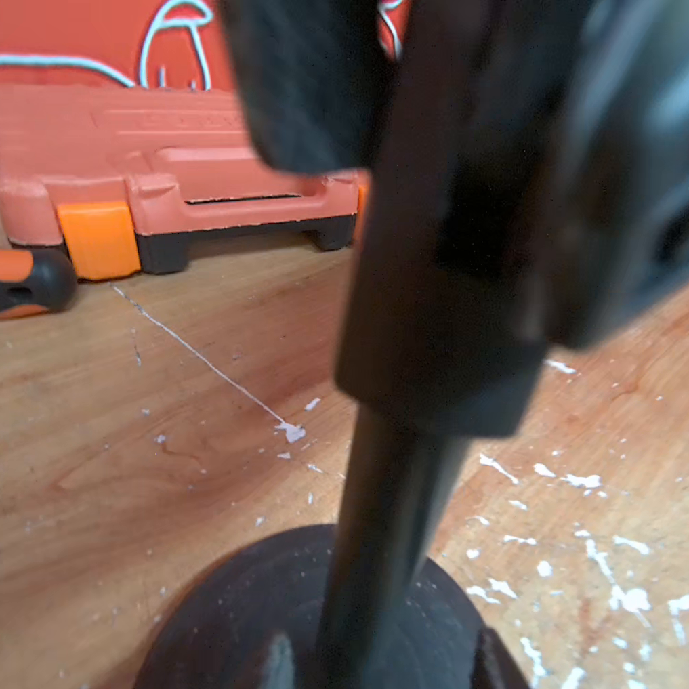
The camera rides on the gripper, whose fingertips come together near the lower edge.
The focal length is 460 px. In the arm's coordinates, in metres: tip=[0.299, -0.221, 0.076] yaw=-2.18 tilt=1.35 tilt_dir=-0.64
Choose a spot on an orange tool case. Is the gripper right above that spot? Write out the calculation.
Orange tool case: at (124, 171)
Where the gripper would land: (379, 651)
Offset right in the image ≈ -0.148 m
Offset up in the image ≈ 0.236 m
Image right, in the arm's axes = (cos(yaw), sin(yaw)) = (cos(-2.18), sin(-2.18)) = (-0.572, -0.820)
Image up, in the arm's axes = (-sin(yaw), cos(yaw)) = (0.820, -0.572)
Move = offset right × image right + offset up × image up = -0.148 × (-0.572, -0.820) + 0.236 × (0.820, -0.572) = (0.278, -0.014) m
New position = tip + move = (0.299, -0.221) + (0.278, -0.014) = (0.577, -0.235) m
Length of the move = √(0.278² + (-0.014)²) = 0.278 m
Lined up (within 0.02 m)? 0.278 ≥ 0.02, so no
